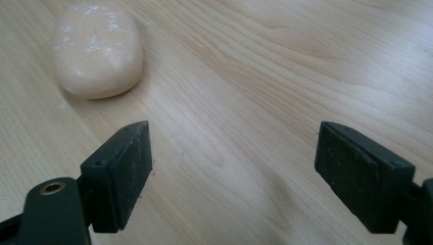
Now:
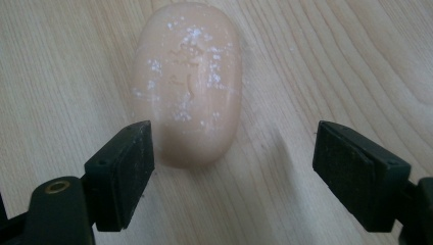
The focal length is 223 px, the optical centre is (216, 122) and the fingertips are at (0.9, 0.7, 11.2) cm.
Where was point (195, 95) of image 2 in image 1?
[100, 36]
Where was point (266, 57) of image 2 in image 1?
[160, 29]
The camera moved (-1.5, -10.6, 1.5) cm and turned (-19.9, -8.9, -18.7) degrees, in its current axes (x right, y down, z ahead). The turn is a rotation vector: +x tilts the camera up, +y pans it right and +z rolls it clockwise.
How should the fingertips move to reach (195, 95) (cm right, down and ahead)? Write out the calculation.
In image 1: (100, 36)
Lens distortion: small
Without the rotation = (100, 36) rotated by (19.9, 8.9, 18.7) degrees = (170, -98)
Shift in y = -98 - 95 = -193 px
Pixels from centre = -98 - 122 = -220 px
Depth = (focal length · move down - pixels from centre · move ahead) / shift = (223 · (-10.6) - (-220) · 1.5) / (-193) = (-2363.8 - (-330)) / (-193) = -2033.8 / (-193) = 10.5 cm
Right of the camera = (x - centre x) · depth / focal length = (195 - 216) · 10.5 / 223 = -1.0 cm
Down from the camera = (y - centre y) · depth / focal length = (95 - 122) · 10.5 / 223 = -1.3 cm
From the fingertips = (right, down, depth) - fingertips = (-1.0, -1.3, 10.5) - (0.9, 0.7, 11.2) = (-1.9, -2.0, -0.7) cm
If I closed now, would that point be between the fingertips? no
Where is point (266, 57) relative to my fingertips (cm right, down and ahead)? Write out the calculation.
In image 1: (160, 29)
Lens distortion: small
Without the rotation = (160, 29) rotated by (19.9, 8.9, 18.7) degrees = (241, -90)
Shift in y = -90 - 57 = -147 px
Pixels from centre = -90 - 122 = -212 px
Depth = (focal length · move down - pixels from centre · move ahead) / shift = (223 · (-10.6) - (-212) · 1.5) / (-147) = (-2363.8 - (-318)) / (-147) = -2045.8 / (-147) = 13.9 cm
Right of the camera = (x - centre x) · depth / focal length = (266 - 216) · 13.9 / 223 = 3.1 cm
Down from the camera = (y - centre y) · depth / focal length = (57 - 122) · 13.9 / 223 = -4.1 cm
From the fingertips = (right, down, depth) - fingertips = (3.1, -4.1, 13.9) - (0.9, 0.7, 11.2) = (2.2, -4.8, 2.7) cm
If I closed now, would that point be between the fingertips? no
